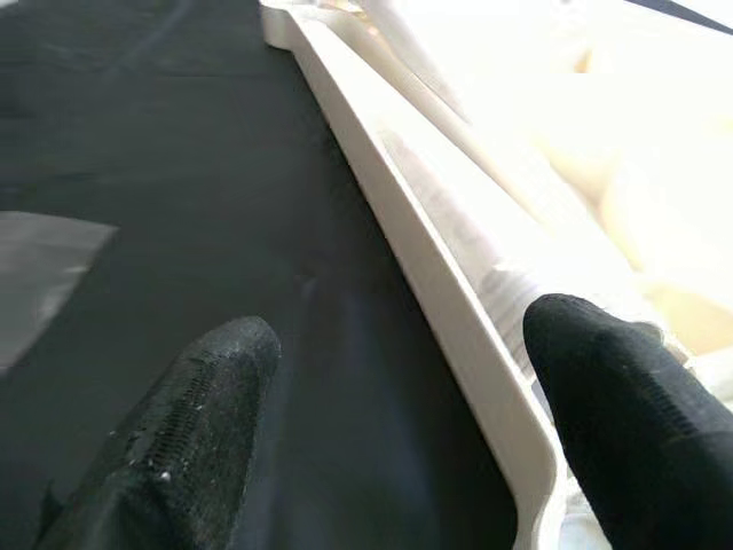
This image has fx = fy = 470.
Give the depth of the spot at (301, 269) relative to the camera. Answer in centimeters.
21.0

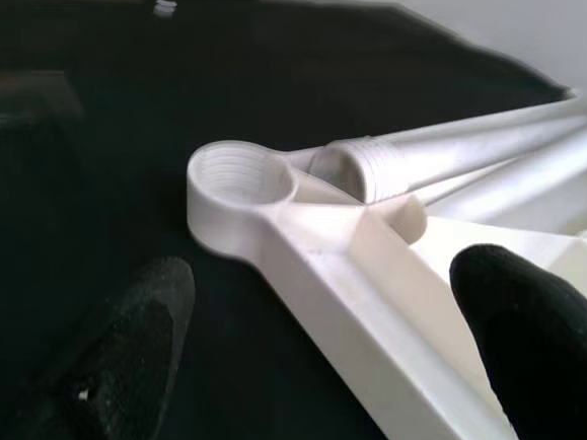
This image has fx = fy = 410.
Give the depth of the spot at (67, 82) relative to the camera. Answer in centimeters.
28.7

